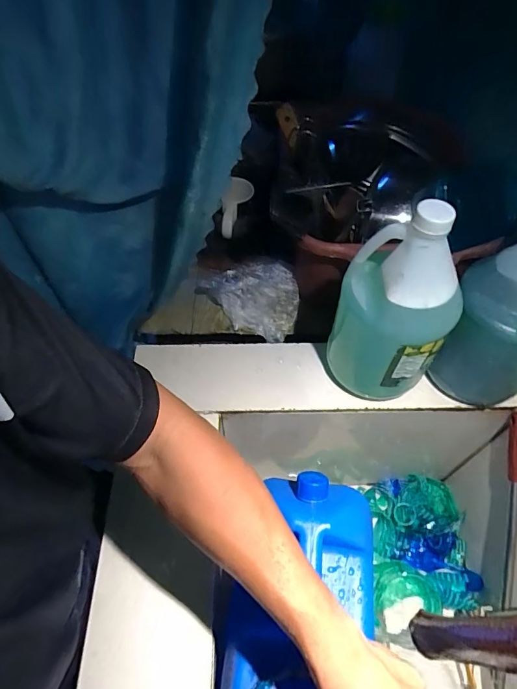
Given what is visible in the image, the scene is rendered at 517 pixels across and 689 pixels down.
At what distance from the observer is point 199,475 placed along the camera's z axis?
12.31 inches

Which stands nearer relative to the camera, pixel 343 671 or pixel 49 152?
pixel 343 671

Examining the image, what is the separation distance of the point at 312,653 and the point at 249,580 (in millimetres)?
67

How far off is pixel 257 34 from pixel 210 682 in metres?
0.673

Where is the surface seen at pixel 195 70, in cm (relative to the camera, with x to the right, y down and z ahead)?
(-6.8, -29.6, 44.7)

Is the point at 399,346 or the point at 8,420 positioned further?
the point at 399,346

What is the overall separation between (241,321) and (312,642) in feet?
1.820

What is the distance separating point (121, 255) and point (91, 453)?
0.487 meters

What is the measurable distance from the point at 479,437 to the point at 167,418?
605mm

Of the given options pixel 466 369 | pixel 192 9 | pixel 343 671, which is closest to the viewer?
pixel 343 671

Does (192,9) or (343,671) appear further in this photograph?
(192,9)

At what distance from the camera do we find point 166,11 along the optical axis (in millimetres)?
403

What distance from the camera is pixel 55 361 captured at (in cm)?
26.7

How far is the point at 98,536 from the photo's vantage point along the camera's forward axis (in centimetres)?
50.6

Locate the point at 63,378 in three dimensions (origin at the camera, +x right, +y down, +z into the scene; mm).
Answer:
(-127, 22, 271)

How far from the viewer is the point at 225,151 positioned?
54.3 cm

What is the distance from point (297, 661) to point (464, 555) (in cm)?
53.7

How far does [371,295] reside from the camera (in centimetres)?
51.7

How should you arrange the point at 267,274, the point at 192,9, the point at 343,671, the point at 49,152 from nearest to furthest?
the point at 343,671 → the point at 192,9 → the point at 49,152 → the point at 267,274

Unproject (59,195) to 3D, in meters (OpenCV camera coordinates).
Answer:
(-0.267, -0.200, 0.557)

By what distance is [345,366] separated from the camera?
61.4cm

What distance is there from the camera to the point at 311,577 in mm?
329

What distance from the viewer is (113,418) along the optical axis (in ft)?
0.940
